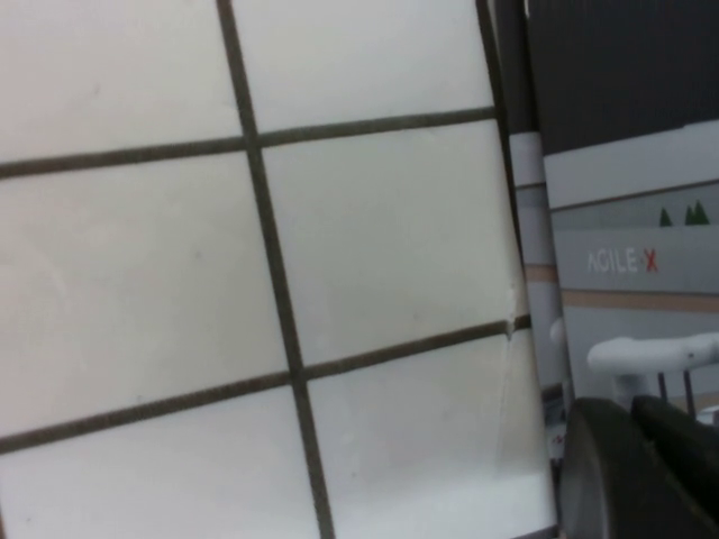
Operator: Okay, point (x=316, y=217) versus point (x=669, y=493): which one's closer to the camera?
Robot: point (x=669, y=493)
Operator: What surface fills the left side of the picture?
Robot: a tiled surface
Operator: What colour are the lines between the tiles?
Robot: dark brown
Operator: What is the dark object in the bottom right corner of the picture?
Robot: part of the gripper
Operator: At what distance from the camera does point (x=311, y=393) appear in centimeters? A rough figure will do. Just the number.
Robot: 13
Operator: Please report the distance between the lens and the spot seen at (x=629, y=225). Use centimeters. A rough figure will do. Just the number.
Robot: 13
